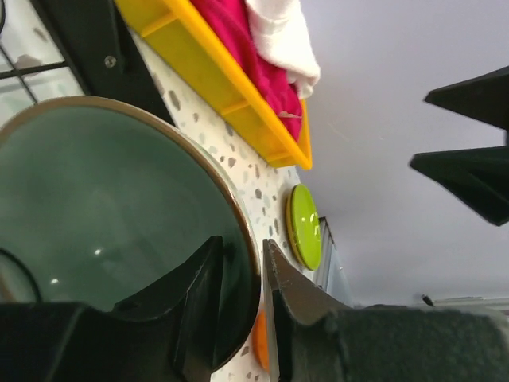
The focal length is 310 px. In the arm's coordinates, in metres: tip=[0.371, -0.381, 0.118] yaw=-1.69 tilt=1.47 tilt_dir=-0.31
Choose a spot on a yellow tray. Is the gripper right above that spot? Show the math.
Yellow tray: at (172, 25)
Going straight down, the gripper lands at: (172, 258)
Gap right in the image ≈ -0.020 m
Gap up in the image ≈ 0.195 m
Image right, in the arm's axes = (cos(yaw), sin(yaw)) = (cos(-1.69), sin(-1.69)) = (-0.119, -0.993)
Image up, in the arm's axes = (-sin(yaw), cos(yaw)) = (0.993, -0.119)
Move = gap right · image right + gap up · image up = -0.020 · (-0.119, -0.993) + 0.195 · (0.993, -0.119) = (0.196, -0.003) m
Target = tip + move = (0.371, -0.381) + (0.196, -0.003) = (0.567, -0.384) m
Distance to move = √(0.196² + (-0.003)²) = 0.196 m
Lined up (within 0.02 m)? 0.196 ≥ 0.02, so no
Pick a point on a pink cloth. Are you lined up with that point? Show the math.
Pink cloth: at (225, 16)
Going straight down, the gripper lands at: (172, 258)
Gap right in the image ≈ 0.004 m
Gap up in the image ≈ 0.213 m
Image right, in the arm's axes = (cos(yaw), sin(yaw)) = (cos(-1.69), sin(-1.69)) = (-0.119, -0.993)
Image up, in the arm's axes = (-sin(yaw), cos(yaw)) = (0.993, -0.119)
Move = gap right · image right + gap up · image up = 0.004 · (-0.119, -0.993) + 0.213 · (0.993, -0.119) = (0.211, -0.029) m
Target = tip + move = (0.371, -0.381) + (0.211, -0.029) = (0.582, -0.410) m
Distance to move = √(0.211² + (-0.029)²) = 0.213 m
Lined up (within 0.02 m)? 0.213 ≥ 0.02, so no
